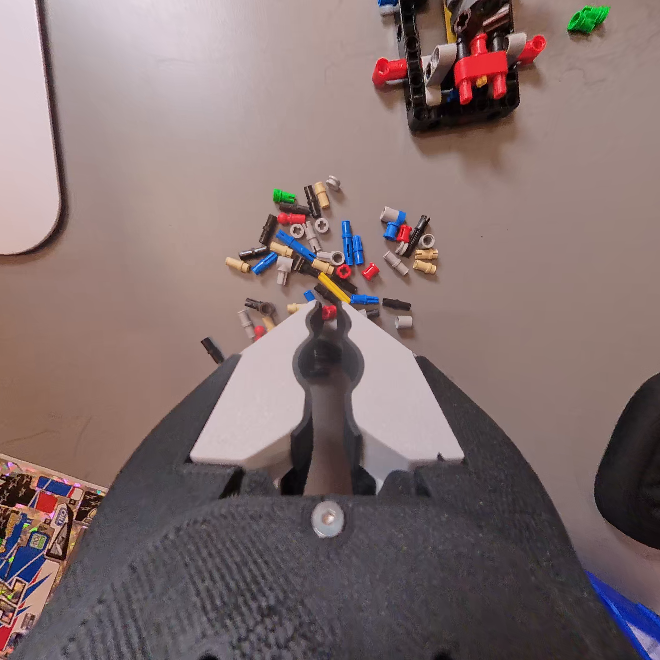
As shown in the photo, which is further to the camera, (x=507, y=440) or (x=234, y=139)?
(x=234, y=139)

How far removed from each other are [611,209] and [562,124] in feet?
0.190

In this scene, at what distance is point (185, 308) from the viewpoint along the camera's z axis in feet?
0.511

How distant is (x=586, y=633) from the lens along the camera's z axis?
0.041 m

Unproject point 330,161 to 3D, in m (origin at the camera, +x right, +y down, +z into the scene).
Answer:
(0.000, -0.091, 0.150)

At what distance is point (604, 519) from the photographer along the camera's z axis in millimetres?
197

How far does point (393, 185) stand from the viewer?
154mm

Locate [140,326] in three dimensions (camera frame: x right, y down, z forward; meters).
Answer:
(-0.106, -0.002, 0.155)

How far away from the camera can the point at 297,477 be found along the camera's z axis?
0.573 ft

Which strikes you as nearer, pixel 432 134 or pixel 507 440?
pixel 507 440

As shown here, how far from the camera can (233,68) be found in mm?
140

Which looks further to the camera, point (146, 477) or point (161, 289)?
point (161, 289)

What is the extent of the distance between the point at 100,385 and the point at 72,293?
5.3 cm

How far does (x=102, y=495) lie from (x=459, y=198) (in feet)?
0.902

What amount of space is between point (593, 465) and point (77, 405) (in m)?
0.331

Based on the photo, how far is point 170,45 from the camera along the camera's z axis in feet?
0.447

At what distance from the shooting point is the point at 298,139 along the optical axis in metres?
0.147
